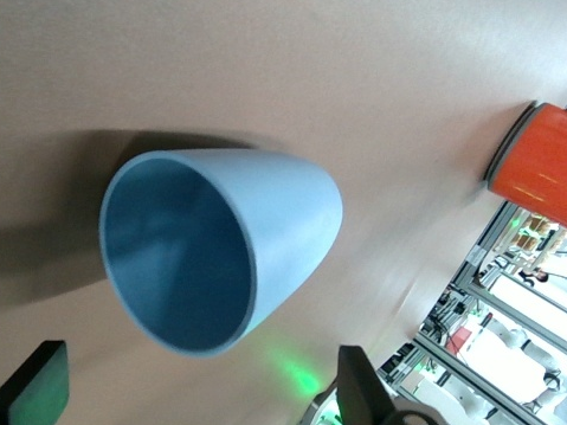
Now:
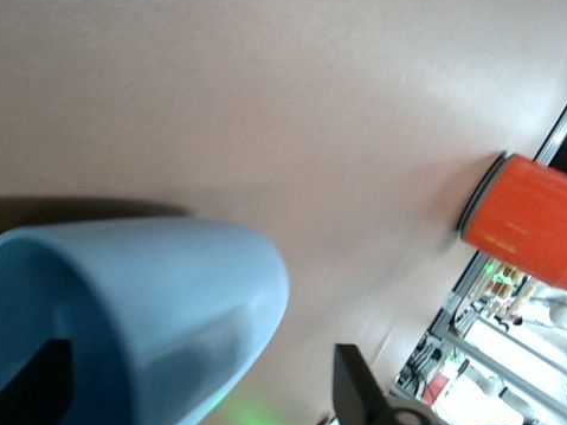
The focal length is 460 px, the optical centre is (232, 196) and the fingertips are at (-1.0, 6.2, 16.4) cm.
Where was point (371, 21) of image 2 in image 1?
out of view
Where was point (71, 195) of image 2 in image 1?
[175, 130]
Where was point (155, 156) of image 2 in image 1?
[235, 100]
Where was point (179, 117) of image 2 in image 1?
[254, 66]
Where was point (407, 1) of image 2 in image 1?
out of view
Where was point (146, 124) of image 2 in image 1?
[230, 72]
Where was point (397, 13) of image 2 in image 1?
out of view
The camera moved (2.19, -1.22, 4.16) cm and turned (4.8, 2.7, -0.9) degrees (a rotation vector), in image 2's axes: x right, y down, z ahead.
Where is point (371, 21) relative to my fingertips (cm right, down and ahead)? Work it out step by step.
In image 1: out of view, so can't triangulate
Estimated depth ≈ 25.3 cm
Right of the camera = (x - centre x) × depth / focal length = (371 - 232) × 25.3 / 460 = 7.6 cm
Down from the camera = (y - centre y) × depth / focal length = (21 - 196) × 25.3 / 460 = -9.6 cm
From the fingertips = (right, down, depth) - fingertips = (7.6, -9.6, 25.3) - (-1.0, 6.2, 16.4) = (8.6, -15.8, 8.9) cm
Between the fingers? no
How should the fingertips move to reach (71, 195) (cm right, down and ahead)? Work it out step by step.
In image 1: (175, 130)
Lens distortion: small
With the camera's turn undone = (175, 130) rotated by (-4.8, -2.7, 0.9) degrees = (154, 168)
Shift in x = 154 - 71 = 83 px
Pixels from centre = 154 - 232 = -78 px
Depth = (focal length × move right - pixels from centre × move ahead) / shift = (460 × 2.19 - (-78) × 4.16) / 83 = (1007.4 - (-324.48)) / 83 = 1331.88 / 83 = 16.0 cm
Right of the camera = (x - centre x) × depth / focal length = (71 - 232) × 16.0 / 460 = -5.6 cm
Down from the camera = (y - centre y) × depth / focal length = (195 - 196) × 16.0 / 460 = 0.0 cm
From the fingertips = (right, down, depth) - fingertips = (-5.6, 0.0, 16.0) - (-1.0, 6.2, 16.4) = (-4.6, -6.2, -0.4) cm
Between the fingers? no
